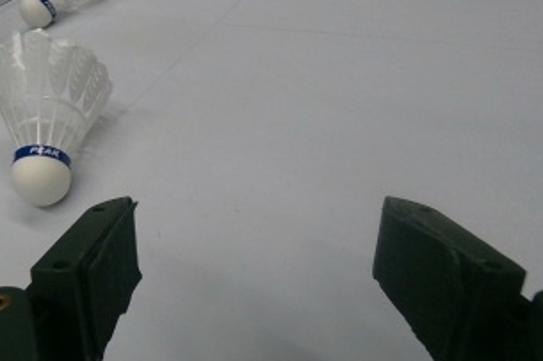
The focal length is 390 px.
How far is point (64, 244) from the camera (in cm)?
7.3
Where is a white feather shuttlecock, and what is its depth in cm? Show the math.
Pixel: (48, 82)
Endpoints: (36, 30), (71, 166)
Apparent span = sqrt((71 - 36)^2 + (166 - 30)^2) = 140 px
Physical span: about 6.8 cm
Distance from the camera = focal length * physical span / apparent span = 390 * 6.8 / 140 = 18.9 cm
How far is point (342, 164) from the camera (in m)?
0.181
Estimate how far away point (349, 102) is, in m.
0.214
